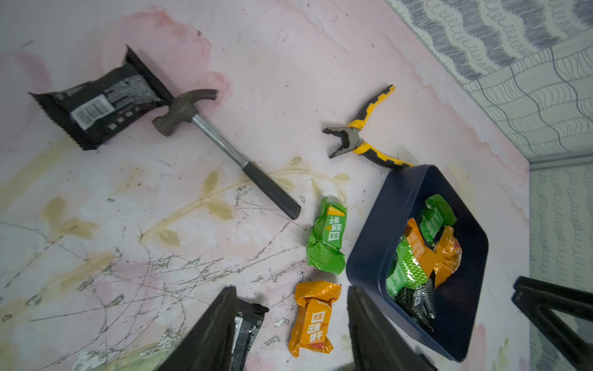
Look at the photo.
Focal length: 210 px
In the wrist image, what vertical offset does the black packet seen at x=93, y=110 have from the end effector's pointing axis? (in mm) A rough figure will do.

61 mm up

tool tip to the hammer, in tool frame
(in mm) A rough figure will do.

102 mm to the left, 53 mm up and 137 mm forward

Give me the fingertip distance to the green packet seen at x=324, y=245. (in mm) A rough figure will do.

Around 154 mm

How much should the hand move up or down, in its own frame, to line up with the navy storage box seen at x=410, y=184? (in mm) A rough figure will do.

42 mm down

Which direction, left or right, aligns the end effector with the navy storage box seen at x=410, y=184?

Right

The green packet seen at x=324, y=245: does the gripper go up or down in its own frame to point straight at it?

Down

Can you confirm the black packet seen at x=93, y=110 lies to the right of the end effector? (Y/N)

N

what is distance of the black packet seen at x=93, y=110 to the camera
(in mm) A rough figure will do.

Around 158 mm

